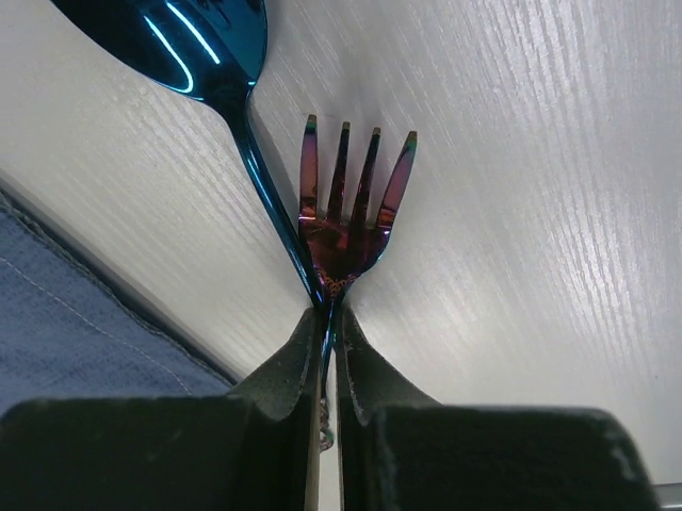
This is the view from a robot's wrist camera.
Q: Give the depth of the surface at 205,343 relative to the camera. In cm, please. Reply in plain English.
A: Roughly 16.6 cm.
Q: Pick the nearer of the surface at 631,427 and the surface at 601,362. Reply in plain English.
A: The surface at 601,362, by the look of it.
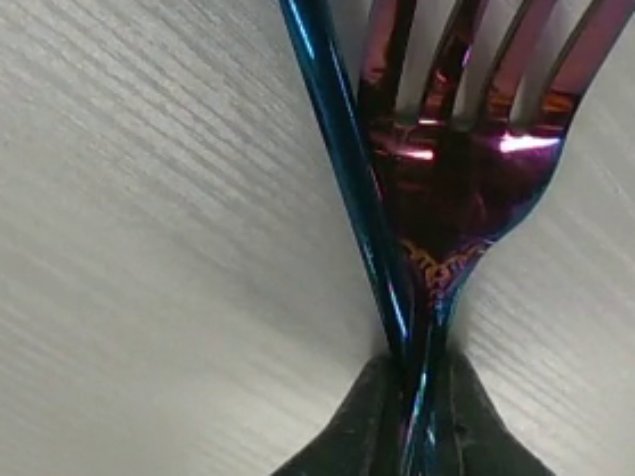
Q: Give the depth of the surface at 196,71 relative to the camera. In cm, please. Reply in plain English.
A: Roughly 10.9 cm.
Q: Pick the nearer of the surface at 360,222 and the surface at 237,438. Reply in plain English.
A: The surface at 360,222, by the look of it.
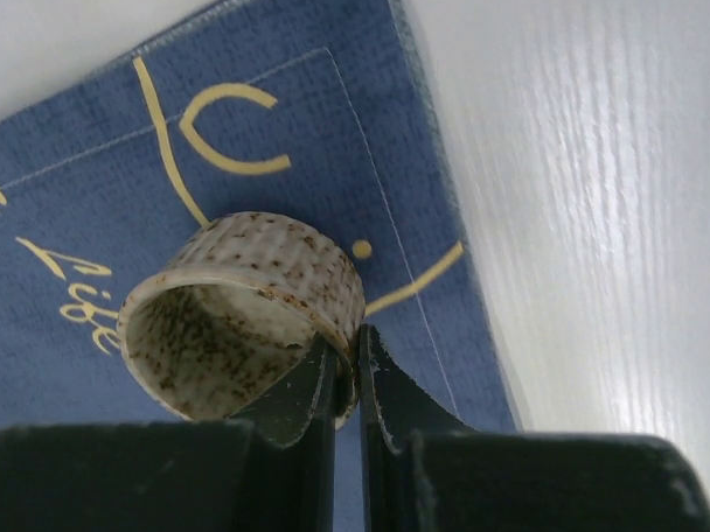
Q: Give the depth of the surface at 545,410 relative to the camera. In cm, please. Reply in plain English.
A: Roughly 18.1 cm.
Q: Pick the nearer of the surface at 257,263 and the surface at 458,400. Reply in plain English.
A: The surface at 257,263, by the look of it.
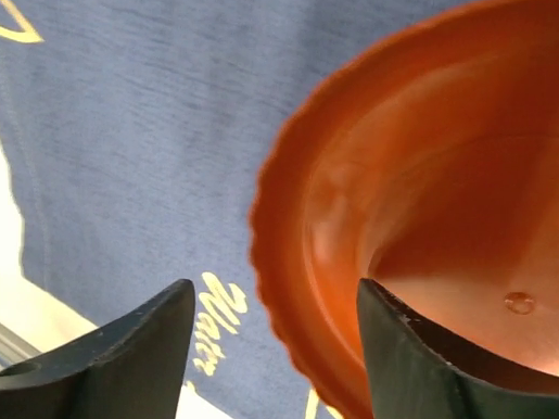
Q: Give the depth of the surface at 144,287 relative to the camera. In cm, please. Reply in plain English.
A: Roughly 23.5 cm.
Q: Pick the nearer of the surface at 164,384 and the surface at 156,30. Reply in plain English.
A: The surface at 164,384, by the look of it.
